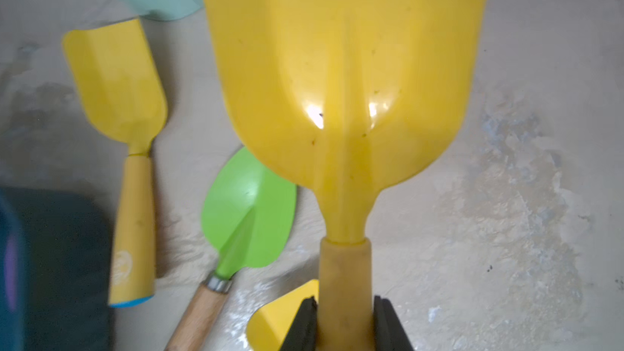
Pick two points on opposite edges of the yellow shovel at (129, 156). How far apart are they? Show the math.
Actual size ≈ 20.7 cm
Edge pixels: (106, 26), (153, 292)
Size in the image = √((153 − 106)² + (292 − 26)²) = 270 px
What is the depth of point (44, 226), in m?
0.16
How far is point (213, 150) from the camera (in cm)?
21.9
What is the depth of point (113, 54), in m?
0.21
